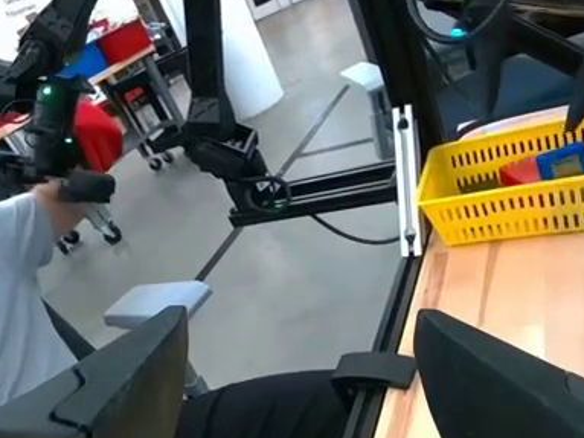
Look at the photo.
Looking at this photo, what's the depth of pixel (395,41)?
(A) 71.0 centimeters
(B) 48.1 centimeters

(B) 48.1 centimeters

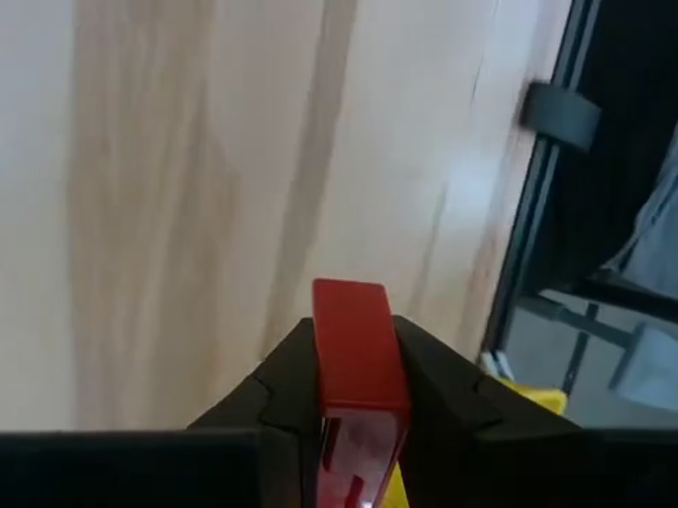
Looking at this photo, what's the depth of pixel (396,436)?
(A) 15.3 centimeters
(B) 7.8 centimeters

(B) 7.8 centimeters

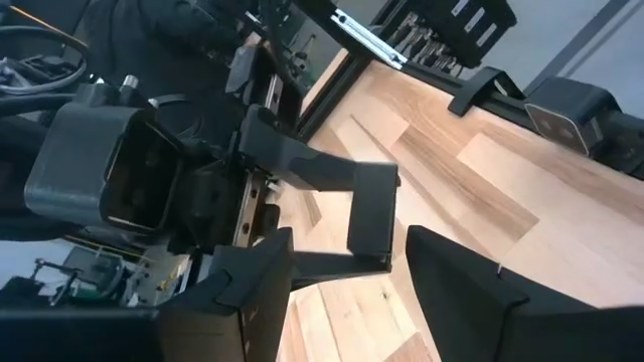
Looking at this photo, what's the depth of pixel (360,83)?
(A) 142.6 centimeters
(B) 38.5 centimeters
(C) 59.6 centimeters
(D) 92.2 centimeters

(C) 59.6 centimeters

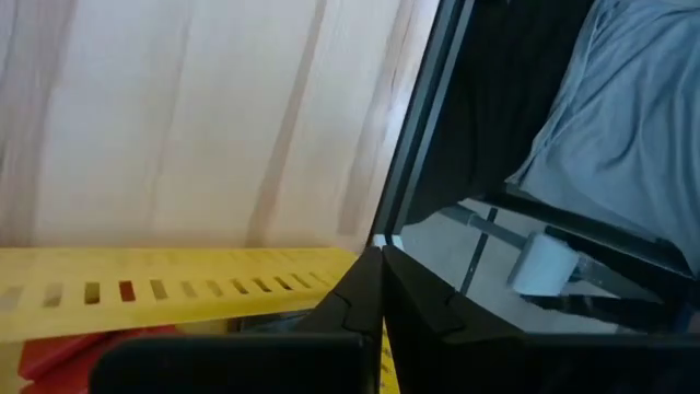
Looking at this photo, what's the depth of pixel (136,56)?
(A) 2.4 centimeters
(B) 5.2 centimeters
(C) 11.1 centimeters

(C) 11.1 centimeters

